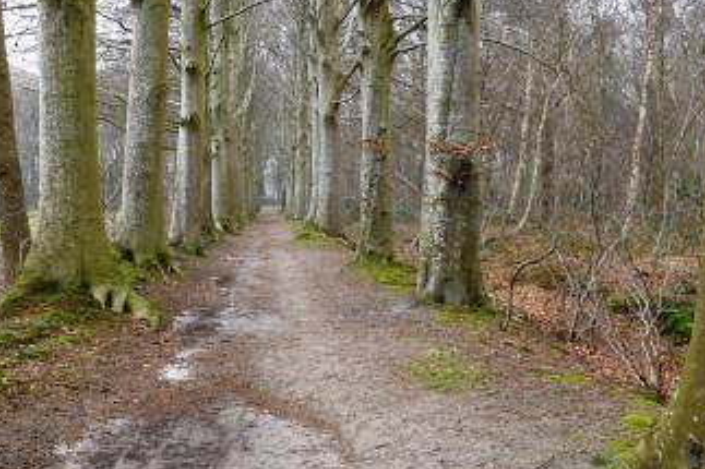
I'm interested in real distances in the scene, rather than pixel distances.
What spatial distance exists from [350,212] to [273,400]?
39746mm

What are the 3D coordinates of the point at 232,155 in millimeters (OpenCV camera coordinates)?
(-3789, -2470, 28029)

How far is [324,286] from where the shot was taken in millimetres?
12972

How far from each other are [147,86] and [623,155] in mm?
16288

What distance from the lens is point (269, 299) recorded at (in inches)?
469

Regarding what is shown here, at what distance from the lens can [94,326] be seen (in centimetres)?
855

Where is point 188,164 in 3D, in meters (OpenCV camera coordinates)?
(-3.25, -1.38, 17.59)

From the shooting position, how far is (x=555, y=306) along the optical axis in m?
12.4

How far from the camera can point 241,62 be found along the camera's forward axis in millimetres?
31238

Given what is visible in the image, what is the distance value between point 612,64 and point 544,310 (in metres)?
17.7

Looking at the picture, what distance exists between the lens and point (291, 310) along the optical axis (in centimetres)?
1089

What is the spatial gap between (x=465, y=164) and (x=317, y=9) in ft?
44.5

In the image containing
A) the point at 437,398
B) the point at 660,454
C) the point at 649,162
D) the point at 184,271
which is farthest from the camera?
the point at 649,162

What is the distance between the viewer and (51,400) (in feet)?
20.3

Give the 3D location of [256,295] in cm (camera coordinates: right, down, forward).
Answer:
(-133, 83, 1240)

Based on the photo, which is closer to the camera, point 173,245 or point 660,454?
point 660,454

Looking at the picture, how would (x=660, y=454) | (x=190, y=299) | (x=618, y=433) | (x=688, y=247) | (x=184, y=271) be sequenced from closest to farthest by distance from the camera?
(x=660, y=454)
(x=618, y=433)
(x=190, y=299)
(x=184, y=271)
(x=688, y=247)

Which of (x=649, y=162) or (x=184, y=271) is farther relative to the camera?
(x=649, y=162)

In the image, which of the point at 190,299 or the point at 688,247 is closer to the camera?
the point at 190,299

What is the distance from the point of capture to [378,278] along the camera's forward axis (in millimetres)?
13170

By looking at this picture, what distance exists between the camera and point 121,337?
27.6ft

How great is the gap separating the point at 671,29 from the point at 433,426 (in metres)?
19.9

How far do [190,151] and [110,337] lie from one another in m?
9.56
